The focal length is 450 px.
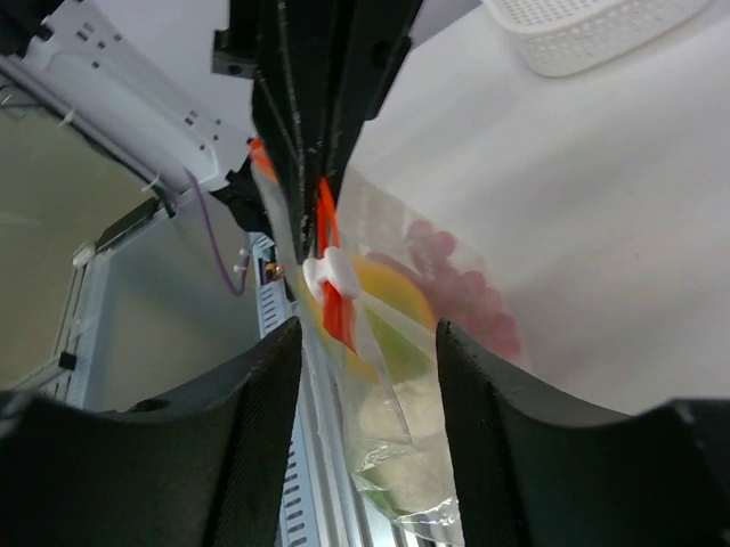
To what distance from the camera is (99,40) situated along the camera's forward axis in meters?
0.392

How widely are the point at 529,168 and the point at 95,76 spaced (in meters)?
0.426

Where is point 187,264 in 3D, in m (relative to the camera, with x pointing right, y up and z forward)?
(-0.254, 0.015, 0.620)

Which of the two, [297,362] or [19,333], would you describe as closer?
[297,362]

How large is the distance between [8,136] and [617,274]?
2.938 ft

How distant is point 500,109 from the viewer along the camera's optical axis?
0.531 m

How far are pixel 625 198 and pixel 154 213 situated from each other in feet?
1.865

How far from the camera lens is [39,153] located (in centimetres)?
74.2

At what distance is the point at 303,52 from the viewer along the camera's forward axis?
159 millimetres

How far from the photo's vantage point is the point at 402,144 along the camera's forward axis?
590 mm

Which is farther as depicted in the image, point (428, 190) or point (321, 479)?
point (428, 190)

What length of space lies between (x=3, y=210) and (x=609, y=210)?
97.3 centimetres

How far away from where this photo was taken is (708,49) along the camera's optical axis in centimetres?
43.3

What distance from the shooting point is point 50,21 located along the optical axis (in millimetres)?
363

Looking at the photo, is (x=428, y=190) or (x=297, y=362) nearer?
(x=297, y=362)

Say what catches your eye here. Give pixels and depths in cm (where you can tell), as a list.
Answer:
- zipper (334,315)
- slider (331,271): 16.6 cm

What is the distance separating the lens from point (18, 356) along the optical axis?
932 millimetres

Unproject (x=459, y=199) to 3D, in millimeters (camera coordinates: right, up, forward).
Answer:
(99, 85, 496)
